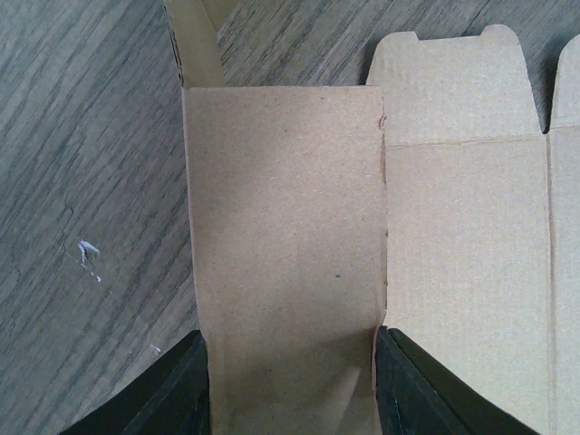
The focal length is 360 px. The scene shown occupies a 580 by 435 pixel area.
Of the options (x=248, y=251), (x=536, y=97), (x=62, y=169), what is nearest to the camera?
(x=248, y=251)

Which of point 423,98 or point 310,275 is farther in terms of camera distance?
point 423,98

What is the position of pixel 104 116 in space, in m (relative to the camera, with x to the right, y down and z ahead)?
(-0.096, -0.053, 0.178)

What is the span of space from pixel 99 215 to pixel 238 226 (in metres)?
0.130

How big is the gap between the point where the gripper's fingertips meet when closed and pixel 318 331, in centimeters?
1.3

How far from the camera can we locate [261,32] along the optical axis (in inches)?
6.69

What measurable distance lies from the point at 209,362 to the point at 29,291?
16.7cm

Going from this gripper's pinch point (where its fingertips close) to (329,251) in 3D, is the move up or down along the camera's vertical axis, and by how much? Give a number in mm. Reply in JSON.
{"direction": "up", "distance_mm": 27}

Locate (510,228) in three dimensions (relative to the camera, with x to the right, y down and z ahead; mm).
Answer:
(101, 4, 164)

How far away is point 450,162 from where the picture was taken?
16.5 cm

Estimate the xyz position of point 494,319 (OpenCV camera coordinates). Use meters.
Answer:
(0.095, 0.047, 0.166)

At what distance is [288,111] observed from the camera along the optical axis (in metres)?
0.085

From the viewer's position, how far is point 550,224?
162 millimetres

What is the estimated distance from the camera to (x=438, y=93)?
164 mm

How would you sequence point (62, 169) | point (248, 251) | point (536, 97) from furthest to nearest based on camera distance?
1. point (62, 169)
2. point (536, 97)
3. point (248, 251)

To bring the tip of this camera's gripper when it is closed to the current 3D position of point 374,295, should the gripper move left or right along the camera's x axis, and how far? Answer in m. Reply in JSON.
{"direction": "right", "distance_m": 0.019}

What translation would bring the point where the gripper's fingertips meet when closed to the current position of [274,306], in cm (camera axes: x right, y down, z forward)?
(-0.5, -1.4, -0.9)

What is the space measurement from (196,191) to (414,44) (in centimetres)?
13.5

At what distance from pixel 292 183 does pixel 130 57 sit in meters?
0.141

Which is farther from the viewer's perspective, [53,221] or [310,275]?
[53,221]

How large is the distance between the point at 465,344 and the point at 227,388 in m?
0.130

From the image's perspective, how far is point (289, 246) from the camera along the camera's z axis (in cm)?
8.6

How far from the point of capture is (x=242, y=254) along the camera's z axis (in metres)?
0.085

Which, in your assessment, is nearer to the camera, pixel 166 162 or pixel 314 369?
pixel 314 369

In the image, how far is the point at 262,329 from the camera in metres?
0.086

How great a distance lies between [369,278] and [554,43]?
0.155 meters

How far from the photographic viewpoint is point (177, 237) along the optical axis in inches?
7.01
